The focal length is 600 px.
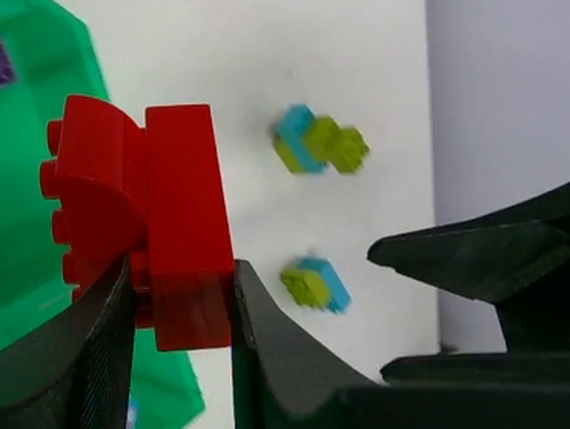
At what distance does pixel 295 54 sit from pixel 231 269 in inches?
19.87

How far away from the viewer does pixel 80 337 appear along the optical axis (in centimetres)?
8.9

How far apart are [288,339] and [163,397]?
0.378m

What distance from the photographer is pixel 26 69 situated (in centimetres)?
37.9

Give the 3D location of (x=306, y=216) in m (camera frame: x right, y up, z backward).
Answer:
(0.021, -0.001, -0.633)

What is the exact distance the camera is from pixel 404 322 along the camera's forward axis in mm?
801

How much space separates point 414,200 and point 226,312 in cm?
68.5

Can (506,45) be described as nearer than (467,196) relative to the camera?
Yes

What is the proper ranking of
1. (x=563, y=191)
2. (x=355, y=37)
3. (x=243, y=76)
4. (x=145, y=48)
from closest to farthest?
1. (x=563, y=191)
2. (x=145, y=48)
3. (x=243, y=76)
4. (x=355, y=37)

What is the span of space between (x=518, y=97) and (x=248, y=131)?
1.324 feet

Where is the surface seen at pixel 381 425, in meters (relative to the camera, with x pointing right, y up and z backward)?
(0.005, -0.011, -0.034)

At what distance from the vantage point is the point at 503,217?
0.870 ft

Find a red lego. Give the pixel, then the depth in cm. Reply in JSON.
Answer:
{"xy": [157, 214], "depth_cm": 14.0}

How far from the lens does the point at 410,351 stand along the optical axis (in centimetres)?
82.0

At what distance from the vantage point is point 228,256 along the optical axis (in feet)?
0.443

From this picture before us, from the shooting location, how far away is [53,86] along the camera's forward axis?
0.369 m

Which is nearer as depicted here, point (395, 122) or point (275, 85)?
point (275, 85)

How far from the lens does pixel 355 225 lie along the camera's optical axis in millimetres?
704
